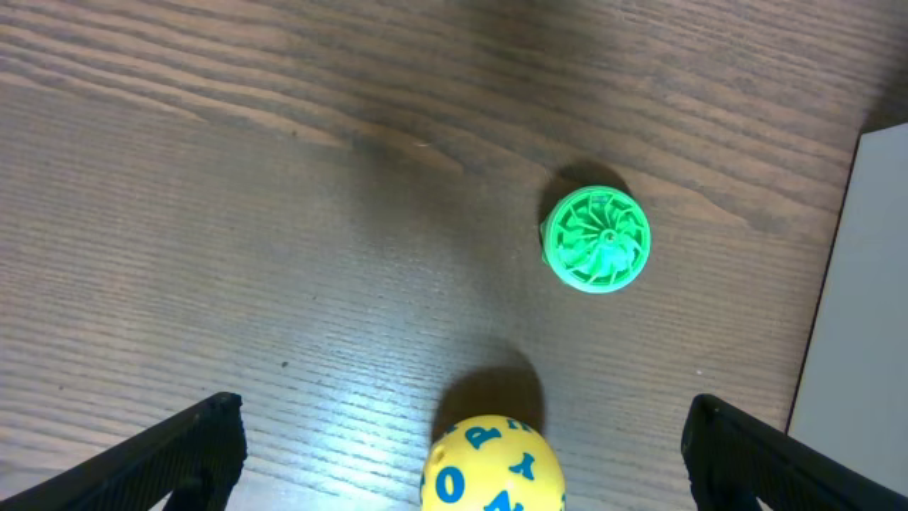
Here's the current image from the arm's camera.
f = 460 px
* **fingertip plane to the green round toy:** 0.13 m
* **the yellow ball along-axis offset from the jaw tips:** 0.06 m
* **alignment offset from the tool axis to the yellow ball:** 0.01 m right / 0.09 m down
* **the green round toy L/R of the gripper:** right
